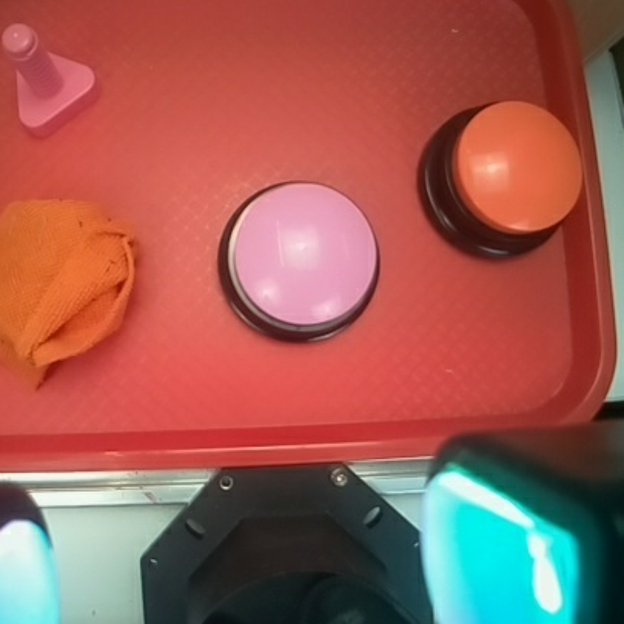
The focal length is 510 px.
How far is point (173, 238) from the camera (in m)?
0.285
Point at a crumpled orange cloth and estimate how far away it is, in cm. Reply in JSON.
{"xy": [39, 285], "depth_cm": 25.2}
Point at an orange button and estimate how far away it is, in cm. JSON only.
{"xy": [512, 174], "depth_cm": 25.6}
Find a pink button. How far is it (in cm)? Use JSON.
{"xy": [301, 254], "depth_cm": 25.5}
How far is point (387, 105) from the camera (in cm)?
29.2
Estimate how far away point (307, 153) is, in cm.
28.9
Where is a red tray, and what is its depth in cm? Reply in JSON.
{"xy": [238, 432], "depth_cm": 27.9}
